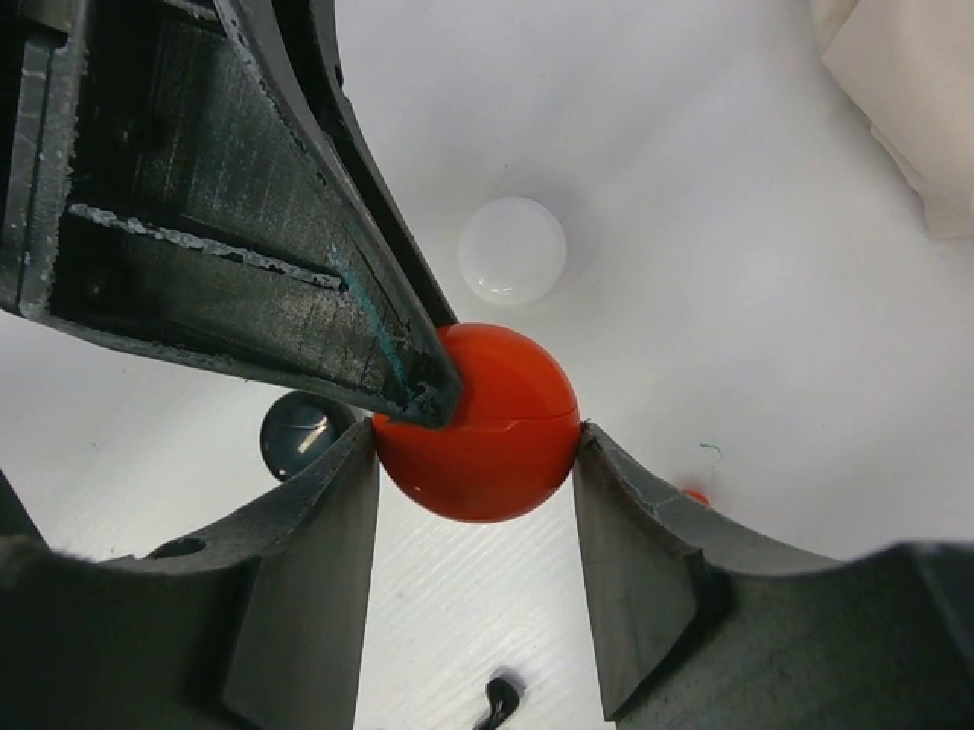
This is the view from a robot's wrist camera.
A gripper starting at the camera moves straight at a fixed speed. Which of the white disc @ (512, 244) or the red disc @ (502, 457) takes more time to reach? the white disc
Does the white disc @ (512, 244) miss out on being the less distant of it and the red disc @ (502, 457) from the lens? yes
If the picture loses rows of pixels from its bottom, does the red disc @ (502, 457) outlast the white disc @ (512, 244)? no
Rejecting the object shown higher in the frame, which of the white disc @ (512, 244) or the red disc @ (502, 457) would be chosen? the red disc
